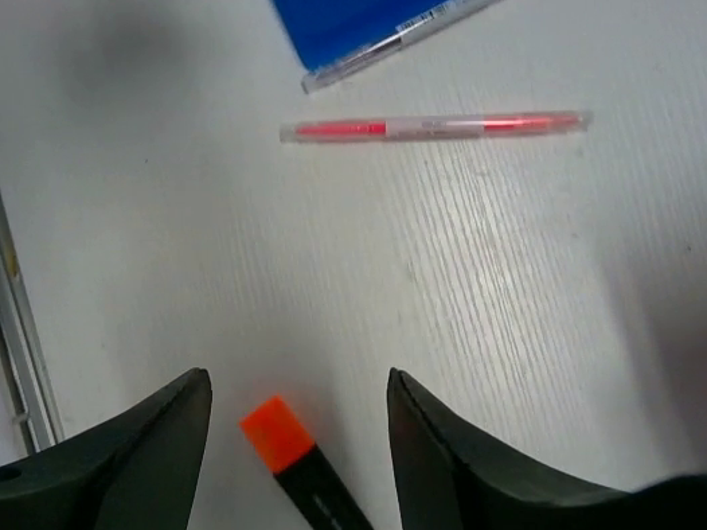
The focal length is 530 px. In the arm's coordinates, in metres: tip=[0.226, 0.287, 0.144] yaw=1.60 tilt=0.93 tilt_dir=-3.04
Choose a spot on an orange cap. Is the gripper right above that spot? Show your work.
Orange cap: pixel (273, 428)
Going straight down, the gripper lands at: (331, 363)
Offset right in the image ≈ -0.028 m
Offset up in the image ≈ -0.032 m
Image right, in the arm's axes = (cos(yaw), sin(yaw)) = (cos(1.60), sin(1.60)) = (-0.029, 1.000)
Image up, in the arm's axes = (-sin(yaw), cos(yaw)) = (-1.000, -0.029)
Move = offset right × image right + offset up × image up = -0.028 × (-0.029, 1.000) + (-0.032) × (-1.000, -0.029) = (0.033, -0.027) m
Target = tip + move = (0.226, 0.287) + (0.033, -0.027) = (0.259, 0.260) m
Length of the move = √(0.033² + (-0.027)²) = 0.043 m
Lined up (within 0.02 m)? 0.043 ≥ 0.02, so no
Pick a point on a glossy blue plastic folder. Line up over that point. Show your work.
Glossy blue plastic folder: pixel (342, 31)
Going straight down, the gripper lands at: (331, 363)
Offset right in the image ≈ 0.006 m
Offset up in the image ≈ 0.168 m
Image right, in the arm's axes = (cos(yaw), sin(yaw)) = (cos(1.60), sin(1.60)) = (-0.029, 1.000)
Image up, in the arm's axes = (-sin(yaw), cos(yaw)) = (-1.000, -0.029)
Move = offset right × image right + offset up × image up = 0.006 × (-0.029, 1.000) + 0.168 × (-1.000, -0.029) = (-0.168, 0.001) m
Target = tip + move = (0.226, 0.287) + (-0.168, 0.001) = (0.058, 0.288) m
Length of the move = √((-0.168)² + 0.001²) = 0.168 m
Lined up before moving (within 0.02 m)? 0.168 ≥ 0.02, so no
